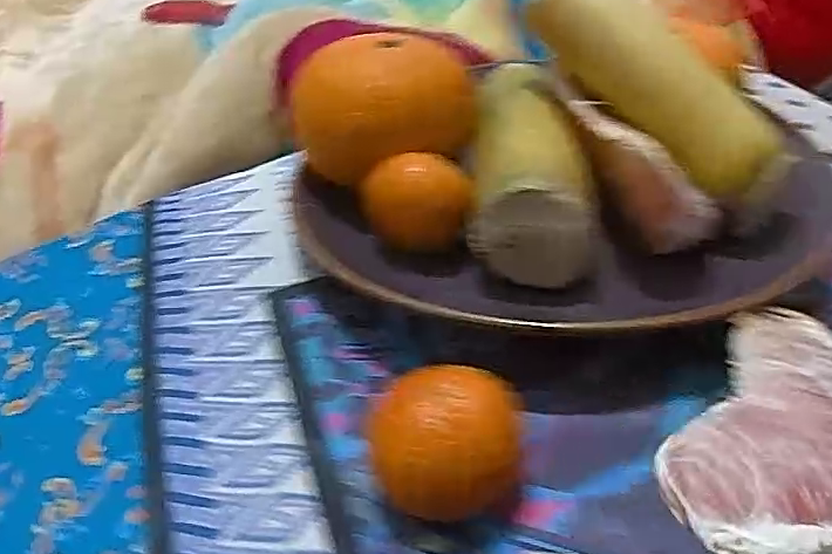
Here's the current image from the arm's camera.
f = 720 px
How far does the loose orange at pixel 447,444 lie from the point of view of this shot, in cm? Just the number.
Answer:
15.4
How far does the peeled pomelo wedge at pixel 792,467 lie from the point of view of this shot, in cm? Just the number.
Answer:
11.8
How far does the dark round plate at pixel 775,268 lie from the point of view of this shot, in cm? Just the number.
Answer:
20.2
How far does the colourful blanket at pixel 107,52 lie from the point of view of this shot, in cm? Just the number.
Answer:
45.7
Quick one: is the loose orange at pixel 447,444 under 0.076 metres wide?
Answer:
yes
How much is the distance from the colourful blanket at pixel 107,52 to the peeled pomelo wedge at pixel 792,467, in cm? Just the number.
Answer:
55.2
